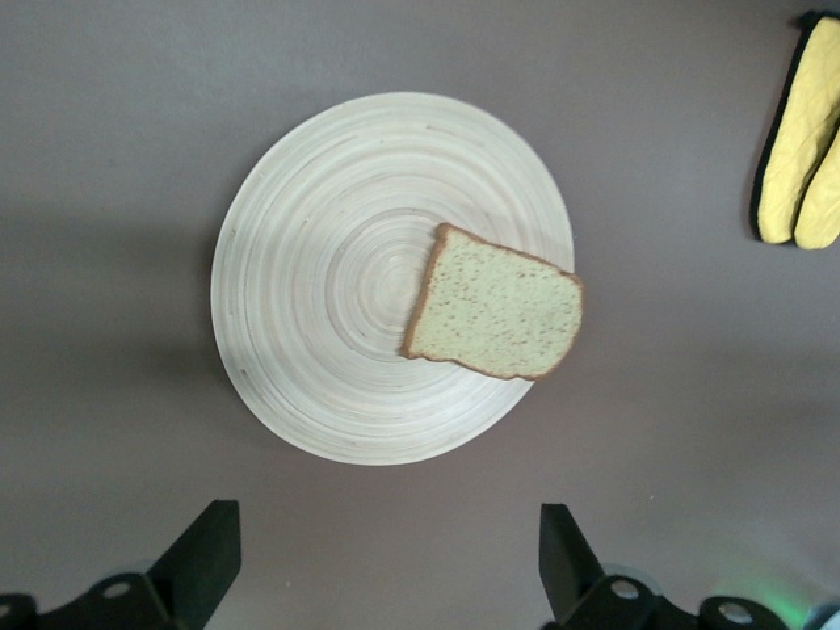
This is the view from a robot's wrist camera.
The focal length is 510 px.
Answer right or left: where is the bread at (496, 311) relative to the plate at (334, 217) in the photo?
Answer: right
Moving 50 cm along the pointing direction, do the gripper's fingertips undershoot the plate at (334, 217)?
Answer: no
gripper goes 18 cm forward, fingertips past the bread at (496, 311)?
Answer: no
